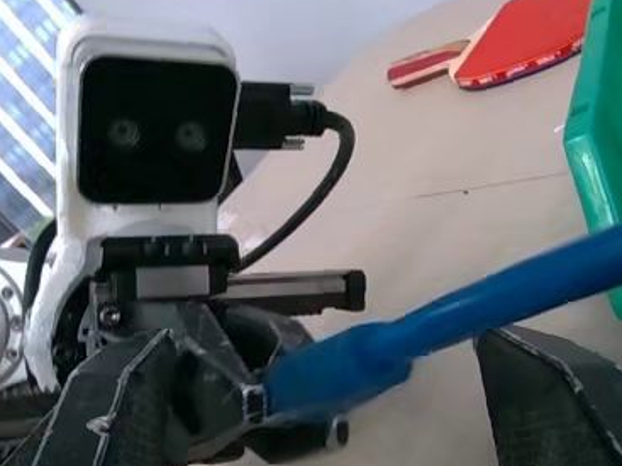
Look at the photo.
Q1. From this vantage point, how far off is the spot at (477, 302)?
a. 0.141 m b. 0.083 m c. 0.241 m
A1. b

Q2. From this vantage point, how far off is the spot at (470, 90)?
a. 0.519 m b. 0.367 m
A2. a

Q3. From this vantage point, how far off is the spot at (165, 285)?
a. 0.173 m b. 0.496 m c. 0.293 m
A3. a

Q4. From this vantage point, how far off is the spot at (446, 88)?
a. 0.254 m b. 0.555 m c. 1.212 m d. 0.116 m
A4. b

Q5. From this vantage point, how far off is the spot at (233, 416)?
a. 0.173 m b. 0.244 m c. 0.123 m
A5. c

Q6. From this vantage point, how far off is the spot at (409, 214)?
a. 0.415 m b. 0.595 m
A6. a

